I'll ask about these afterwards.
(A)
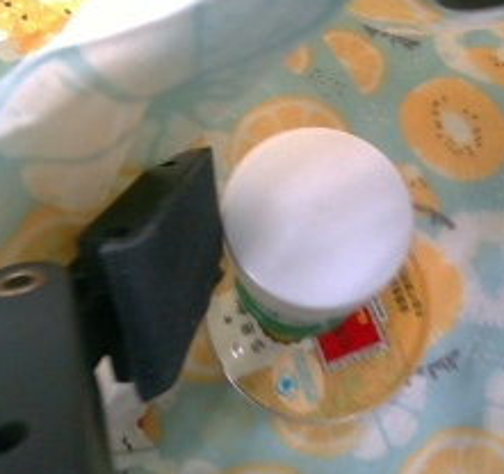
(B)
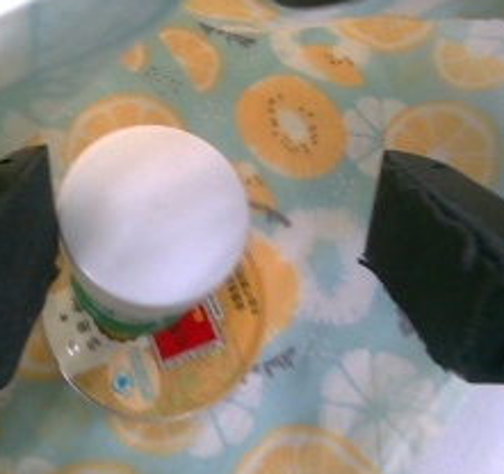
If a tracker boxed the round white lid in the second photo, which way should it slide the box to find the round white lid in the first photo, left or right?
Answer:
Right
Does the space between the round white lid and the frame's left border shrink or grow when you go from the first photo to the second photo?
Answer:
Shrink
